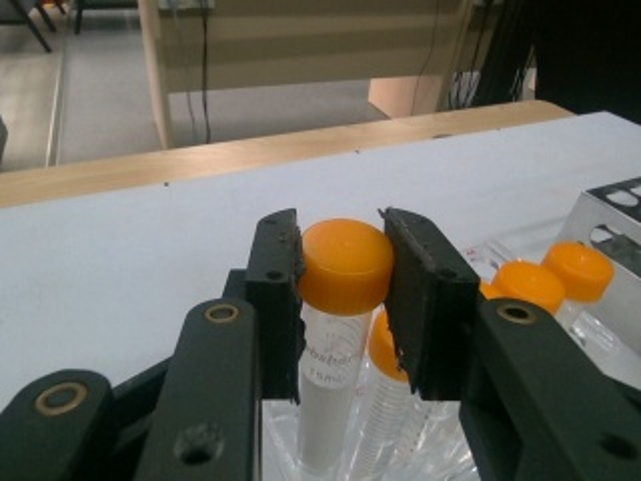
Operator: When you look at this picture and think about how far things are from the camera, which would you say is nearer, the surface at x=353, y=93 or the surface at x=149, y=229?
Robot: the surface at x=149, y=229
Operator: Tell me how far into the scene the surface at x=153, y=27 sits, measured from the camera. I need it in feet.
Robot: ~4.4 ft
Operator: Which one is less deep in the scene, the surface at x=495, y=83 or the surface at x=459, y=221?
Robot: the surface at x=459, y=221
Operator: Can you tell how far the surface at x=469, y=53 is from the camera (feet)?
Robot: ~5.8 ft
